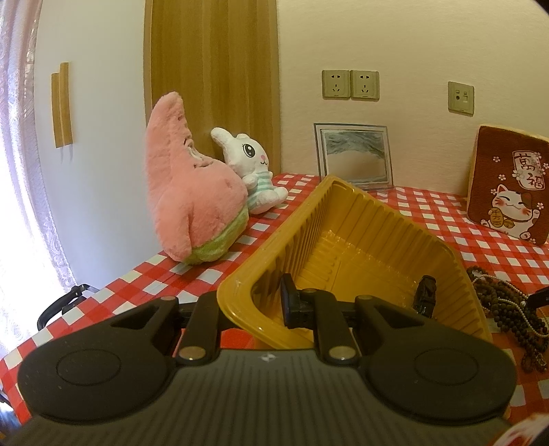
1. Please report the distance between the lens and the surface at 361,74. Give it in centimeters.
62.7 centimeters
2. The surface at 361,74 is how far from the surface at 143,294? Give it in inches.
29.6 inches
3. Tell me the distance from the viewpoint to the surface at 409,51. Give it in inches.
20.9 inches
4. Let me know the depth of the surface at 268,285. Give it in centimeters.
14.1 centimeters
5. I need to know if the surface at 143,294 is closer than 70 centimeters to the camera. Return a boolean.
true
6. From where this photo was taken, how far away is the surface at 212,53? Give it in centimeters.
43.2 centimeters
